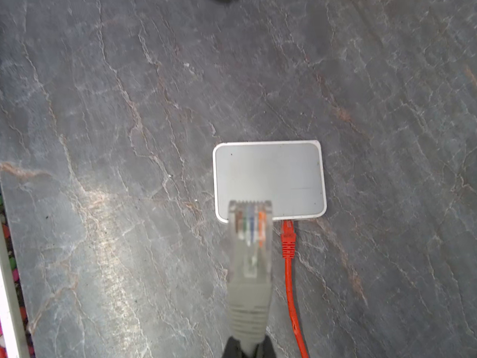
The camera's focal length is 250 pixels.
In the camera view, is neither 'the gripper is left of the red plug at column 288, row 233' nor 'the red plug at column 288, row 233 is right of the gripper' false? Yes
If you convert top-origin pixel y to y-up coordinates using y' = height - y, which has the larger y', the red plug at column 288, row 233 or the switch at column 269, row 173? The switch
